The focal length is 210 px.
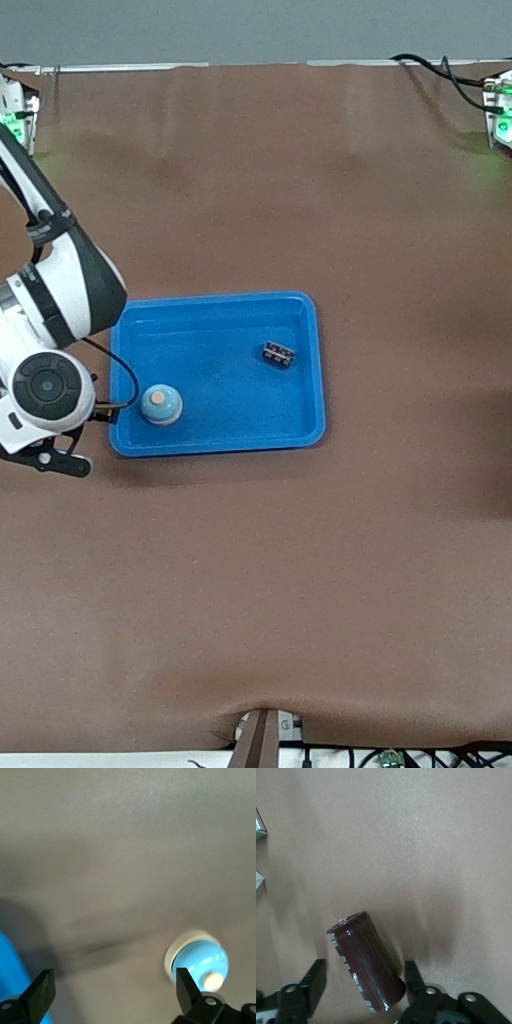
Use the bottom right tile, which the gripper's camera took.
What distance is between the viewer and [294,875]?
6.20 inches

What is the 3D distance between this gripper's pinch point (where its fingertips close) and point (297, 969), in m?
0.055

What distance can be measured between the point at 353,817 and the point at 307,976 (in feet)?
0.367

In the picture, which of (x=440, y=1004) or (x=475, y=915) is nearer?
(x=440, y=1004)

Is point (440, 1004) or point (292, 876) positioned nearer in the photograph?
point (440, 1004)

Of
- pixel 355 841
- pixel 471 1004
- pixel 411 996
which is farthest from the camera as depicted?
pixel 355 841

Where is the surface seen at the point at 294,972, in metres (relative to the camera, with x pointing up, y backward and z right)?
(-0.063, -0.166, -0.074)

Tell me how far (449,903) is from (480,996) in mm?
60

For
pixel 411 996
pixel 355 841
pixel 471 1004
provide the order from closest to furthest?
pixel 471 1004
pixel 411 996
pixel 355 841

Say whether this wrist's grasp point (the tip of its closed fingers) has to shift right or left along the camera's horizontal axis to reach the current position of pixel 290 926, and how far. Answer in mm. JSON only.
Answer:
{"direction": "left", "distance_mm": 59}

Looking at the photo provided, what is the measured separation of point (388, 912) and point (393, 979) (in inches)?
1.78

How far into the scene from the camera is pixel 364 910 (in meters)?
0.153

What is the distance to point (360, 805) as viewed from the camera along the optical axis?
146mm

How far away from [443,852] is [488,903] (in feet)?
0.151

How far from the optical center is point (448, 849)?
14.1cm

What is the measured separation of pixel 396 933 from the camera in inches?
5.98

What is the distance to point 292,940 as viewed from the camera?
0.163 metres

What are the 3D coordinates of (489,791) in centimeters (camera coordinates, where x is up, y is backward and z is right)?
(6.7, -13.4, 6.7)

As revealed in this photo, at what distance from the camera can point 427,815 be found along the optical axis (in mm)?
141

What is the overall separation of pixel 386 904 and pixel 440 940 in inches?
1.82

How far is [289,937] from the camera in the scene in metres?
0.163

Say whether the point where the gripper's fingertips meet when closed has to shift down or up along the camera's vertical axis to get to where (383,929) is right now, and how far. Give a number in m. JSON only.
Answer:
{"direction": "up", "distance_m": 0.039}

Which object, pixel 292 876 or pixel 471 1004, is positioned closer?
pixel 471 1004

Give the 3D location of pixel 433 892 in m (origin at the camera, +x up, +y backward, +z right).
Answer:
(0.002, -0.145, 0.034)

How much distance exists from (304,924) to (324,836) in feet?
0.225

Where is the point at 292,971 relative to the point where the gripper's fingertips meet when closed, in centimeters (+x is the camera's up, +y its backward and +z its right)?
(0.2, -0.3, -6.0)

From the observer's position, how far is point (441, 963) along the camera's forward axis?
149 mm
